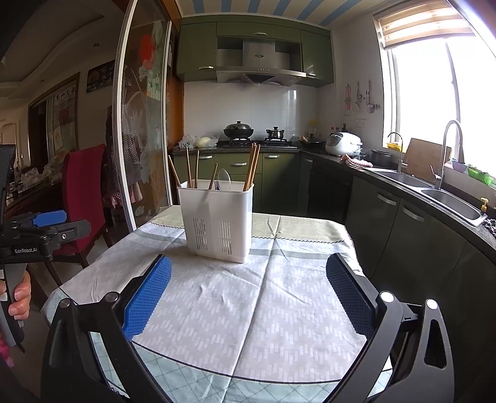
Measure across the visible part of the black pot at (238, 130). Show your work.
Actual size ≈ 30.8 cm
Opposite edges: (223, 129), (253, 129)
Apparent size = 253 − 223 = 30 px
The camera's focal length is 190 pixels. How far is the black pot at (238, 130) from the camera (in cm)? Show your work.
Depth = focal length × actual size ÷ apparent size = 190 × 30.8 ÷ 30 = 195.1 cm
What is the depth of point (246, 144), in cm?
192.8
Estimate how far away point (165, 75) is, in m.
1.275
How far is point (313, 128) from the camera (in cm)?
224.6
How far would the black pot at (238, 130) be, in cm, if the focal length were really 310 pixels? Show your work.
Depth = focal length × actual size ÷ apparent size = 310 × 30.8 ÷ 30 = 318.3 cm
